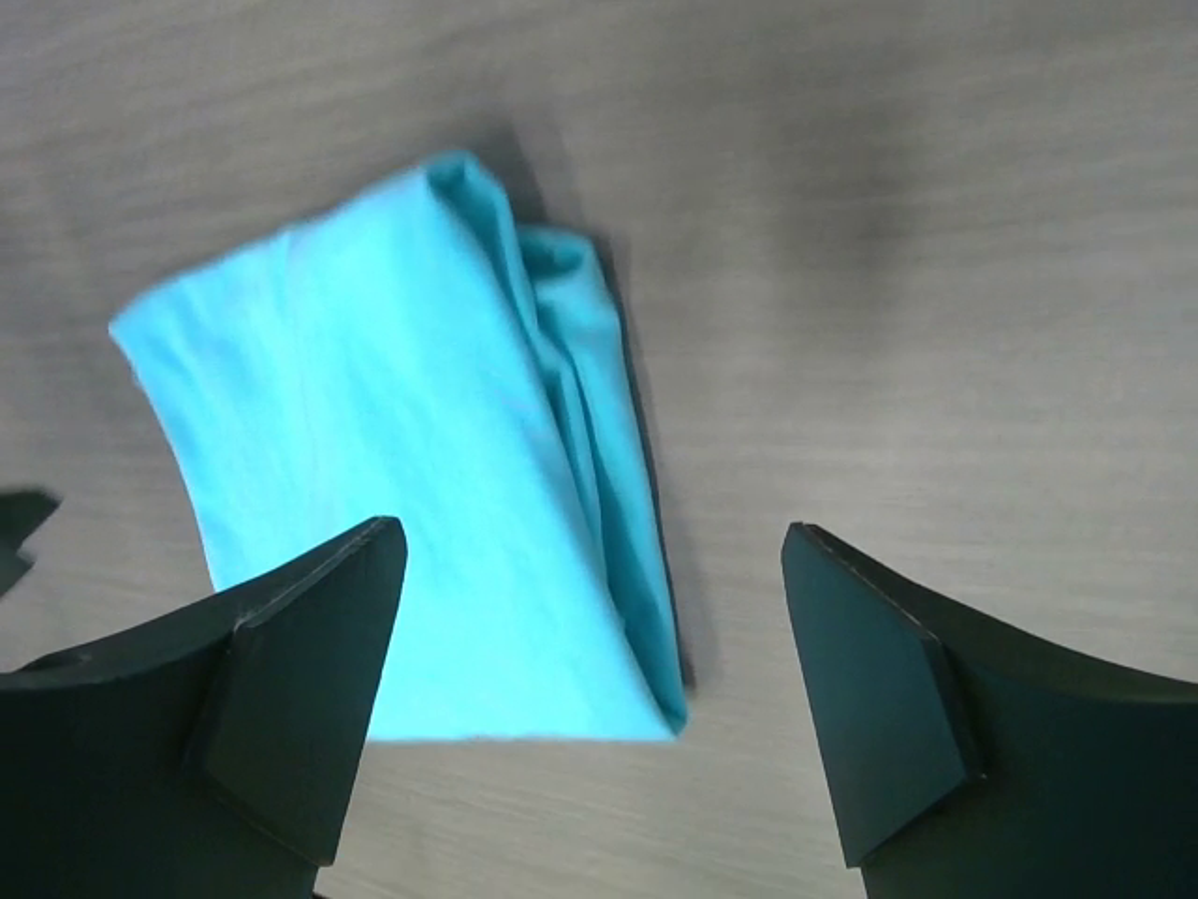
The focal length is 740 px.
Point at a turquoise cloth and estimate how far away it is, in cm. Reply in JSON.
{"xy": [409, 354], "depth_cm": 24.0}
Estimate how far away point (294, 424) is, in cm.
29.1
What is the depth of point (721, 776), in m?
0.294
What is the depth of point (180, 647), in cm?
7.9
